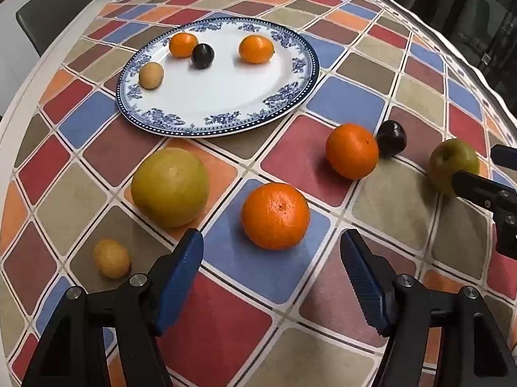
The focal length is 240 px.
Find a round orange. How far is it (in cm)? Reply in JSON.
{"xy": [275, 215], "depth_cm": 13.0}
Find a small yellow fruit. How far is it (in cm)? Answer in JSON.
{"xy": [111, 258], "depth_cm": 11.8}
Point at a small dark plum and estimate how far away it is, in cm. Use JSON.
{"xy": [202, 56], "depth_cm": 22.6}
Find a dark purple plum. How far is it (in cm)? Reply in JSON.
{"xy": [391, 137], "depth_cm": 18.0}
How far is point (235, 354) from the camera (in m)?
0.113
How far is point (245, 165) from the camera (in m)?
0.182
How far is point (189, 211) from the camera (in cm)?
13.3
